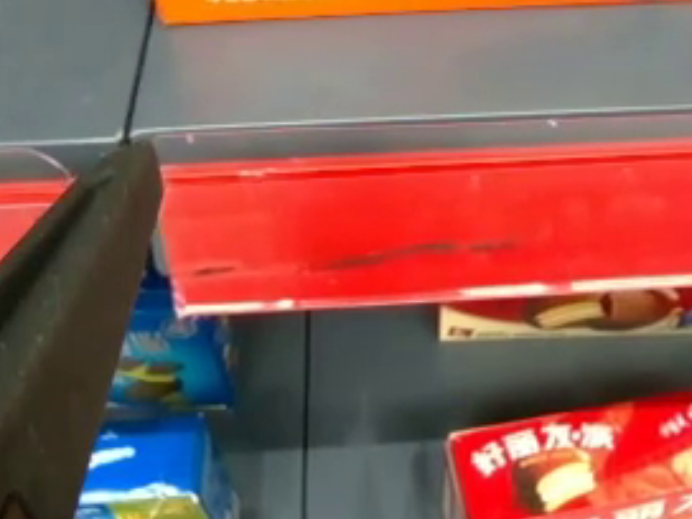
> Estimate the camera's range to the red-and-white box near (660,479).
Approximately 0.435 metres
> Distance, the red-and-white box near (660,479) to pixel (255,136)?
Approximately 0.331 metres
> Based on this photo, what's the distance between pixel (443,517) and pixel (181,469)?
Approximately 0.179 metres
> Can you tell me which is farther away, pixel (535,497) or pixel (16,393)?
Pixel (535,497)
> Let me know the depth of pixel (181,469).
Approximately 0.448 metres
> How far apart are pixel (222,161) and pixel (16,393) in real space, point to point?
Approximately 0.130 metres
